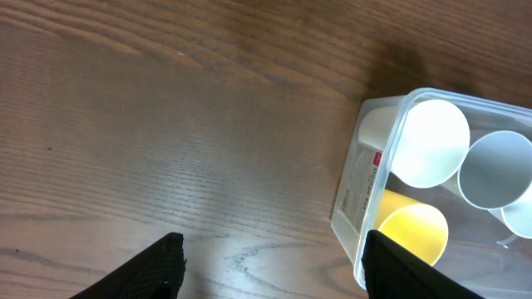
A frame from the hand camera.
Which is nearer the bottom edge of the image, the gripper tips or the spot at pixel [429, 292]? the spot at pixel [429, 292]
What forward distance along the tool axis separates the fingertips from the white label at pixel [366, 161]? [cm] 15.5 centimeters
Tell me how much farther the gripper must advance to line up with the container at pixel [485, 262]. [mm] 203 millimeters
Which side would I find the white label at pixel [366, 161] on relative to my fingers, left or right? right
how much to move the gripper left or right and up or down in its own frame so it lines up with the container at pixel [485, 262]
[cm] 31.1 centimeters right / 24.0 centimeters down
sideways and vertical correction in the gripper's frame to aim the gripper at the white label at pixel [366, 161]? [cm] 9.5 centimeters right / 5.1 centimeters down
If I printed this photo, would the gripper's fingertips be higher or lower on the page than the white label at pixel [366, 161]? lower
